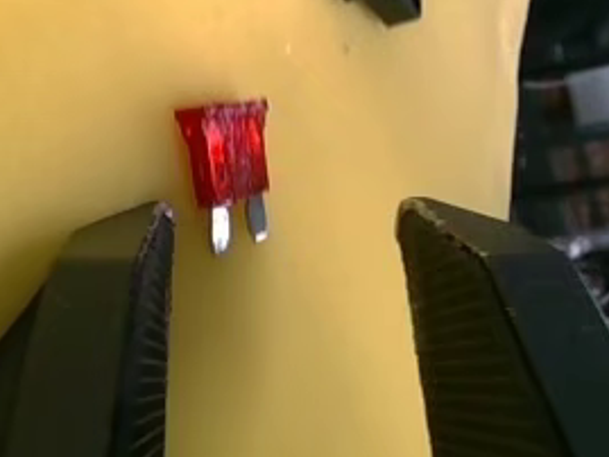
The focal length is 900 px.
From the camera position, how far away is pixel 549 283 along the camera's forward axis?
73 millimetres

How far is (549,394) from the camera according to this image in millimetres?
65

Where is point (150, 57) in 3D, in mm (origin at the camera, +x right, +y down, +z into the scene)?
(-19, -21, 106)

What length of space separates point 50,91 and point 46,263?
0.018 metres

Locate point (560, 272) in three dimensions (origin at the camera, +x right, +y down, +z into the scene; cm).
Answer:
(2.0, 0.3, 7.5)

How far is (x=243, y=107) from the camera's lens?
117 millimetres

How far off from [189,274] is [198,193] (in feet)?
0.035

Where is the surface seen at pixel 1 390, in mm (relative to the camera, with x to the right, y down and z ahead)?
(-24, 13, 69)

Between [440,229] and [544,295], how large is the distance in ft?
0.062

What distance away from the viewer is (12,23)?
0.084m

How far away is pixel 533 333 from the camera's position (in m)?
0.069

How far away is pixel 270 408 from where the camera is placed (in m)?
0.117

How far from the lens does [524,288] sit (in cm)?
7.3

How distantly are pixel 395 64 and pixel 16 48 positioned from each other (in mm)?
124

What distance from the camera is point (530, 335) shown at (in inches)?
2.70

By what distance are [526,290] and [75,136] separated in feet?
0.155

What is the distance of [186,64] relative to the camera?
113 millimetres

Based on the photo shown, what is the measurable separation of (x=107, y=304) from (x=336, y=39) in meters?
0.109
